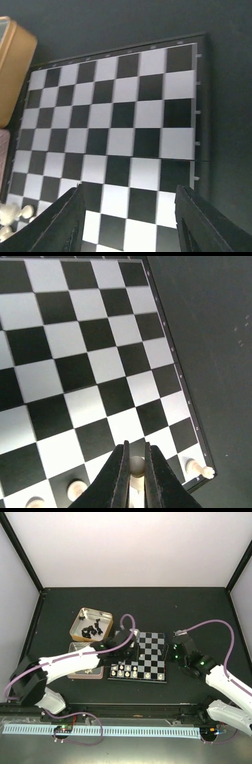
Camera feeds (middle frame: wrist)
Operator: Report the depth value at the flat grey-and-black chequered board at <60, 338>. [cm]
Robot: 19.7 cm
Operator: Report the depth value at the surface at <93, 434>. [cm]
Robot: 19.4 cm
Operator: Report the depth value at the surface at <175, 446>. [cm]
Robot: 22.6 cm
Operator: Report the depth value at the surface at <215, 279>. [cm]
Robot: 32.0 cm
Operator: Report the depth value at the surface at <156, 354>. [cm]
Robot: 23.5 cm
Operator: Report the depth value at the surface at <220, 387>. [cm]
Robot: 28.6 cm
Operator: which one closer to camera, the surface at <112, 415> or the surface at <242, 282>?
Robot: The surface at <112, 415>
